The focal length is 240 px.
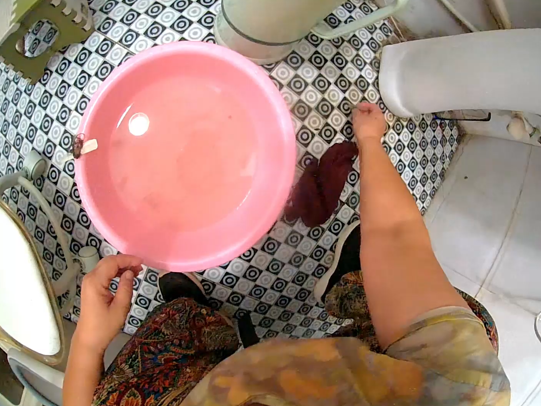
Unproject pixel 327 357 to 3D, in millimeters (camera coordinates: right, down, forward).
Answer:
(51, 152, 191)

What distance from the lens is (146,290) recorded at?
43.8 centimetres

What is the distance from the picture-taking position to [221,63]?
0.312m

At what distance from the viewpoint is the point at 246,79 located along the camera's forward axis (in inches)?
13.59

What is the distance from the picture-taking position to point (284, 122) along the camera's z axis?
341 mm

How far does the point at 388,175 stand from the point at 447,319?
0.747ft

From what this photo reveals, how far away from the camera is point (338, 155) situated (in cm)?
48.0

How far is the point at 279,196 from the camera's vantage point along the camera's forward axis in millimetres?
372

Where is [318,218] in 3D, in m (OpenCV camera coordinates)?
(0.104, 0.033, 0.505)

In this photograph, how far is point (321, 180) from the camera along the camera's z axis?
0.485m

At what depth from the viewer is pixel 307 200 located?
1.599 ft

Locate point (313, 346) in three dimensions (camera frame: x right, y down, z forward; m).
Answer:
(0.041, 0.150, 0.212)

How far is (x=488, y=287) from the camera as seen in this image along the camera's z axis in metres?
0.350
